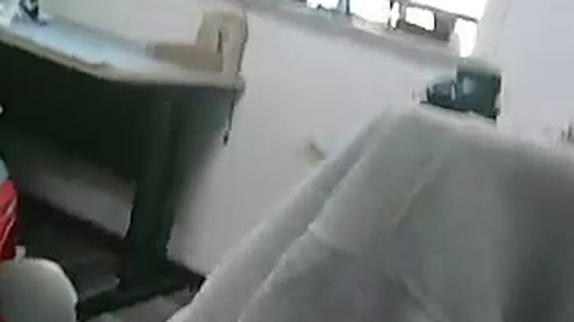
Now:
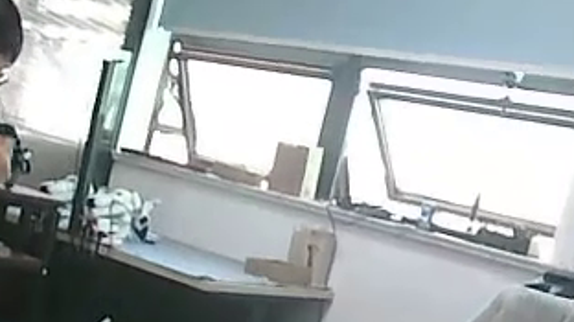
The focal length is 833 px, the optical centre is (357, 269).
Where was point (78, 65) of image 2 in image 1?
out of view
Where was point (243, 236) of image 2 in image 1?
[146, 18]
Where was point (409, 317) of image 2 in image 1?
[325, 111]
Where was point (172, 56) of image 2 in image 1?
out of view
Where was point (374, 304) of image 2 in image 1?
[289, 97]
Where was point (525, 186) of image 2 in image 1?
out of view
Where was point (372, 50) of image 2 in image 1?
out of view
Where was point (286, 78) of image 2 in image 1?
out of view
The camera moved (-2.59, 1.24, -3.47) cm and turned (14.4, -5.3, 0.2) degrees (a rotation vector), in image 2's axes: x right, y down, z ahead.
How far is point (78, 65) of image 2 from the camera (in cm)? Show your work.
Same point in image 1: out of view, so can't triangulate
Depth ≈ 348.3 cm
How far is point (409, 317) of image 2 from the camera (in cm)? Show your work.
Same point in image 1: (325, 111)
Lens distortion: small
With the camera's turn undone = (325, 111) rotated by (-14.4, 5.3, -0.2) degrees = (402, 322)
Parallax in x = 402 - 409 = -7 px, too small to triangulate
Depth ≈ 259.3 cm
